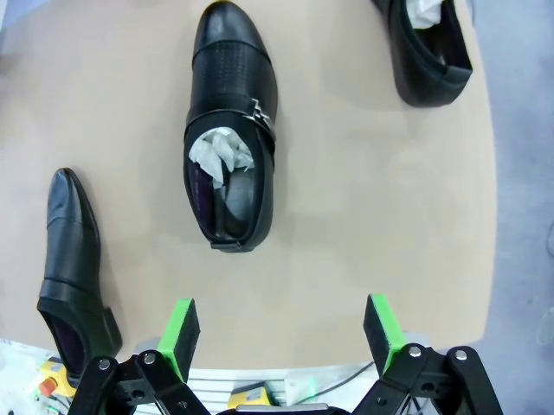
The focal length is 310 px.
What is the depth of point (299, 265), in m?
0.36
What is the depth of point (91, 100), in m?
0.34
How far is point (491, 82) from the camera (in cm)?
109.1
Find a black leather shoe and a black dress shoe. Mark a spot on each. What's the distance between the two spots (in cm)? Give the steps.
Black leather shoe: at (431, 65), depth ≈ 23.2 cm
Black dress shoe: at (234, 97), depth ≈ 25.9 cm
Offset in the image plane ≈ 17.6 cm
Depth offset = 25.9 - 23.2 = 2.7 cm
Distance = sqrt(offset in the image plane^2 + depth offset^2) = sqrt(17.6^2 + 2.7^2) = 17.8 cm
